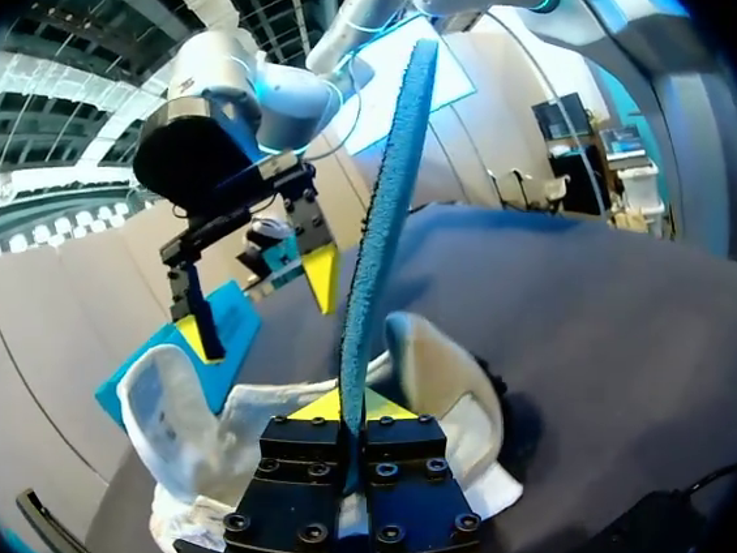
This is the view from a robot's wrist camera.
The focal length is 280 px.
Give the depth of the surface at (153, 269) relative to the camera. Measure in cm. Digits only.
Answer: 188.0
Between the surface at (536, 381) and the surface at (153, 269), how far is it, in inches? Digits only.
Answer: 103.9
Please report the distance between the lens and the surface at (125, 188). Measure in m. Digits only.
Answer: 4.188
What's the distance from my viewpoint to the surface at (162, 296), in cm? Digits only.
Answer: 191.4
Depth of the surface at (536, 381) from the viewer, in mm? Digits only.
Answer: 170
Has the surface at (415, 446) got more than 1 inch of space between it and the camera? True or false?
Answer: True
